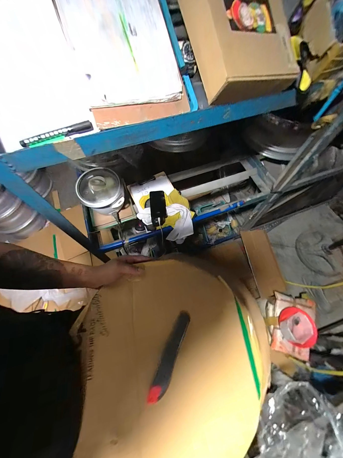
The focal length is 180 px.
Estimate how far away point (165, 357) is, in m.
0.350
